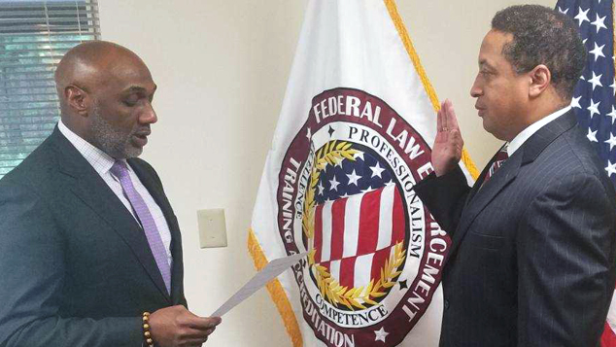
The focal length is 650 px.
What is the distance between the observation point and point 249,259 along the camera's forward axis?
233cm

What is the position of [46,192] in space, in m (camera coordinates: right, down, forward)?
(-0.55, 0.04, 1.37)

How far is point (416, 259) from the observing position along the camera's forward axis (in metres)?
1.96

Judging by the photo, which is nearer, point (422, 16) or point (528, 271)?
point (528, 271)

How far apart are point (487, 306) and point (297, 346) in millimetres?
936

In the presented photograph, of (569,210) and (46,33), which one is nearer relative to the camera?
(569,210)

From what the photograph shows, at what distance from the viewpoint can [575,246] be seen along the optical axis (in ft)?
4.02

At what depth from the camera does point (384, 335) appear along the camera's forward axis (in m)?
1.99

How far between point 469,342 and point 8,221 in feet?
3.35

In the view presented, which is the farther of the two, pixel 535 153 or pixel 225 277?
pixel 225 277

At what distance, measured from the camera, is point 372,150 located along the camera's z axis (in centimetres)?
199

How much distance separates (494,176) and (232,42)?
1144 millimetres

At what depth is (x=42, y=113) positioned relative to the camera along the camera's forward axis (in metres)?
2.28

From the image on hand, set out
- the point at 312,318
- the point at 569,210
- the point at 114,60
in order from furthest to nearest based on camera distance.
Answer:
the point at 312,318 → the point at 114,60 → the point at 569,210

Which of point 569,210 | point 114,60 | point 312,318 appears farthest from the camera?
point 312,318

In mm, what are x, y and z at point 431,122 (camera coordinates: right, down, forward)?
(384, -156, 2012)

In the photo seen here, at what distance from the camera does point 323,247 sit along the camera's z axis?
6.62 feet

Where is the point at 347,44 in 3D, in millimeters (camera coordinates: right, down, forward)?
(121, -398, 2000)

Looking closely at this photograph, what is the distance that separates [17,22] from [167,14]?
53 centimetres

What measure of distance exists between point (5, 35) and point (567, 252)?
6.38ft

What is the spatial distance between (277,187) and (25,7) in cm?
108

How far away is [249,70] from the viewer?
2268 mm

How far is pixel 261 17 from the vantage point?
7.40 feet
